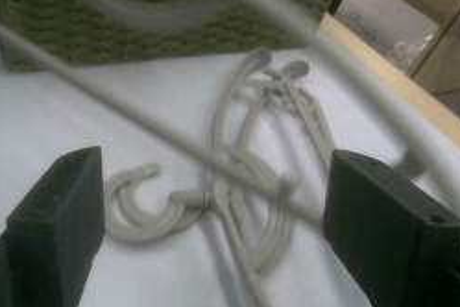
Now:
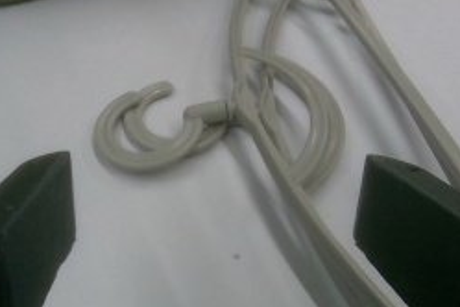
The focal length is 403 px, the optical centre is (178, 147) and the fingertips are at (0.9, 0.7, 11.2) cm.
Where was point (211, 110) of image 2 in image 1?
[192, 196]
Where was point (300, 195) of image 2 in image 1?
[253, 279]
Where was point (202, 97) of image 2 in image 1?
[185, 183]
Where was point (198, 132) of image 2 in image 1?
[179, 214]
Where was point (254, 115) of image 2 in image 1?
[225, 204]
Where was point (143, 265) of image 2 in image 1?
out of view
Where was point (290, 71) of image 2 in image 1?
[258, 168]
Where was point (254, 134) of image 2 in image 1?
[223, 220]
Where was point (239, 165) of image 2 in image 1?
[209, 245]
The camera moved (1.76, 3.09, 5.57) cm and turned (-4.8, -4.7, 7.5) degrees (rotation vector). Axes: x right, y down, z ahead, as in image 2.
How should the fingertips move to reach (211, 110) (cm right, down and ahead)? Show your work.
Same point in image 1: (192, 196)
Lens distortion: small
Corrected for the turn = (192, 196) rotated by (4.8, 4.7, -7.5) degrees = (229, 158)
Parallax in y = 158 - 110 = 48 px
Pixels from centre = 158 - 147 = 11 px
Depth = (focal length * move down - pixels from centre * move ahead) / parallax = (403 * 3.09 - 11 * 5.57) / 48 = (1245.27 - 61.27) / 48 = 1184 / 48 = 24.7 cm
Right of the camera = (x - centre x) * depth / focal length = (211 - 178) * 24.7 / 403 = 2.0 cm
Down from the camera = (y - centre y) * depth / focal length = (110 - 147) * 24.7 / 403 = -2.3 cm
Offset = (right, down, depth) - fingertips = (2.0, -2.3, 24.7) - (0.9, 0.7, 11.2) = (1.1, -3.0, 13.5) cm
Between the fingers? no
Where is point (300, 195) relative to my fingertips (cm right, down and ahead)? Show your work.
Same point in image 1: (253, 279)
Lens distortion: small
Corrected for the turn = (253, 279) rotated by (4.8, 4.7, -7.5) degrees = (300, 232)
Parallax in y = 232 - 195 = 37 px
Pixels from centre = 232 - 147 = 85 px
Depth = (focal length * move down - pixels from centre * move ahead) / parallax = (403 * 3.09 - 85 * 5.57) / 37 = (1245.27 - 473.45) / 37 = 771.82 / 37 = 20.9 cm
Right of the camera = (x - centre x) * depth / focal length = (300 - 178) * 20.9 / 403 = 6.3 cm
Down from the camera = (y - centre y) * depth / focal length = (195 - 147) * 20.9 / 403 = 2.5 cm
Offset = (right, down, depth) - fingertips = (6.3, 2.5, 20.9) - (0.9, 0.7, 11.2) = (5.4, 1.8, 9.7) cm
Between the fingers? no
